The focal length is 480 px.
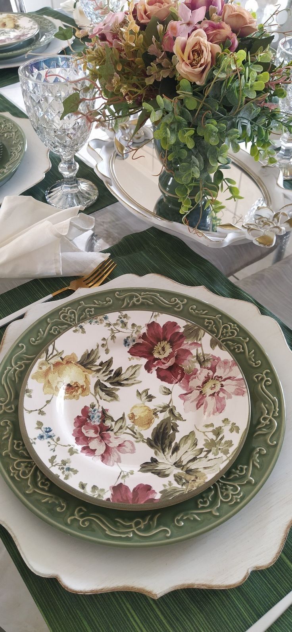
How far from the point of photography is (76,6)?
4.63 ft

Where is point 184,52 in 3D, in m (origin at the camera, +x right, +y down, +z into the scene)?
(0.05, -0.31, 0.56)

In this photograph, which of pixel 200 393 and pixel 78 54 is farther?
pixel 78 54

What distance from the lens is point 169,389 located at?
0.53 m

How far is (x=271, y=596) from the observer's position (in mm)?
405

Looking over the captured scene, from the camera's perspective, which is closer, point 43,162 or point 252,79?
point 252,79

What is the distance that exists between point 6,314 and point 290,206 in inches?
18.7

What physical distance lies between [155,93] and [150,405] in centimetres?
43

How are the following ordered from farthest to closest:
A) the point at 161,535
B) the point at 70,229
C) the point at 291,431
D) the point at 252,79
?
the point at 70,229
the point at 252,79
the point at 291,431
the point at 161,535

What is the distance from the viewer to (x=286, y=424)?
49cm

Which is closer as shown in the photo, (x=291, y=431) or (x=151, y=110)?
(x=291, y=431)

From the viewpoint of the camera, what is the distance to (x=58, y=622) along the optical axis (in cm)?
40

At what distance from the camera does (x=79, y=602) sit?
404 mm

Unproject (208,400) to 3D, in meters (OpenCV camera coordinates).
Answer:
(0.07, 0.09, 0.51)

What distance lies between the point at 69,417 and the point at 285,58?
0.64 m

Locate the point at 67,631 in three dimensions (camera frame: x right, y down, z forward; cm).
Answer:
(-6, 26, 39)

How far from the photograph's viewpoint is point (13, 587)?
815 millimetres

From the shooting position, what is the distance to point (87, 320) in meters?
0.57

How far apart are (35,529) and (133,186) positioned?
0.60 metres

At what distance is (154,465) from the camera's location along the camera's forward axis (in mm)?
463

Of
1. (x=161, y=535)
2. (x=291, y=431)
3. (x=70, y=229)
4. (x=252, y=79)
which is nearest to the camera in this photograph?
(x=161, y=535)

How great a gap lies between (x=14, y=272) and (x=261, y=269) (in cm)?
37

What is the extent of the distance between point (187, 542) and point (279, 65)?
685mm
